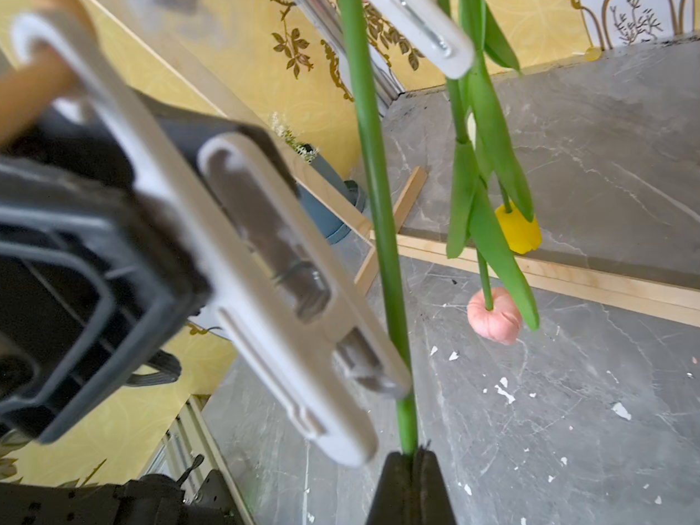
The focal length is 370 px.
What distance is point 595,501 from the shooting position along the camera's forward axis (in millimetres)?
257

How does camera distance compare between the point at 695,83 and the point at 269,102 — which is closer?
the point at 695,83

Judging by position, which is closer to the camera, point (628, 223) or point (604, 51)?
point (628, 223)

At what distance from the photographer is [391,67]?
2.636 feet

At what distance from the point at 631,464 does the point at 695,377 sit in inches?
3.05

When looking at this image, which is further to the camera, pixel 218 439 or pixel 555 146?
pixel 218 439

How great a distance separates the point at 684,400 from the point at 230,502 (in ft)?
1.732

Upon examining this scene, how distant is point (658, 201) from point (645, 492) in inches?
9.56

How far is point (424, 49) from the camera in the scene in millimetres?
135

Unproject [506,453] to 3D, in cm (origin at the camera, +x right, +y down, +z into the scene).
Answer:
(14.0, 15.8, 31.7)

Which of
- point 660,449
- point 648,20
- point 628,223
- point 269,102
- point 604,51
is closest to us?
point 660,449

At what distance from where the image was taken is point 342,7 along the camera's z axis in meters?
0.073

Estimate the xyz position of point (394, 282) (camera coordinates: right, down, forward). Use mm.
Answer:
(11, 4, 86)

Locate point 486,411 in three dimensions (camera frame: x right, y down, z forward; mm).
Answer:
(134, 134, 348)

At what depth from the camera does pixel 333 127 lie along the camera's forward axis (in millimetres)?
843

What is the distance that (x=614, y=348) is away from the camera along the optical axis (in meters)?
0.294

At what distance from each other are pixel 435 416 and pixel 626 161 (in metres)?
0.330

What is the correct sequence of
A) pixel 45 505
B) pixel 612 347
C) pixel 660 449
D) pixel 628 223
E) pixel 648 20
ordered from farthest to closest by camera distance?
pixel 648 20 > pixel 45 505 > pixel 628 223 > pixel 612 347 > pixel 660 449

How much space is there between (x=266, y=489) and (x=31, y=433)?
1.562ft

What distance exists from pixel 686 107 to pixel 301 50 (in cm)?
67.1

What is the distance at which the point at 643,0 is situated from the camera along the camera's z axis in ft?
1.366

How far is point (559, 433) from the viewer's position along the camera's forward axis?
29.5cm

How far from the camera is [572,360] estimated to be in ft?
1.031
